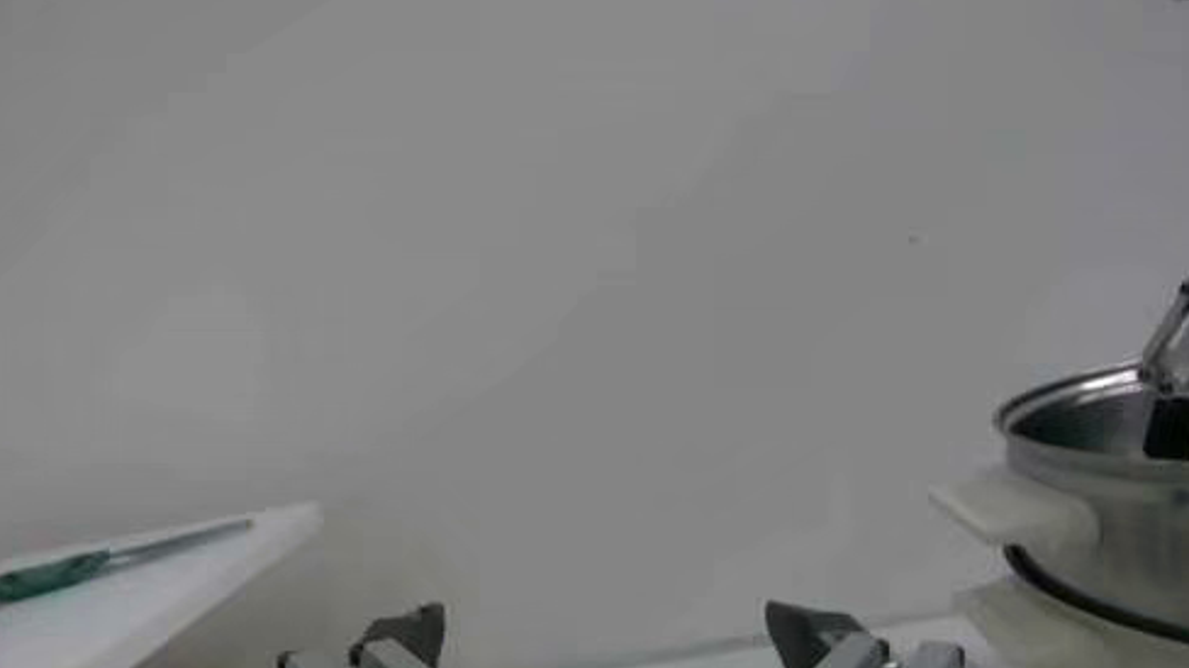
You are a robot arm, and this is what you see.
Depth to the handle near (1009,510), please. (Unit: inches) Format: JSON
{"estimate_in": 14}

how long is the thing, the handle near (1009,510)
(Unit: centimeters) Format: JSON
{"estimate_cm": 7}

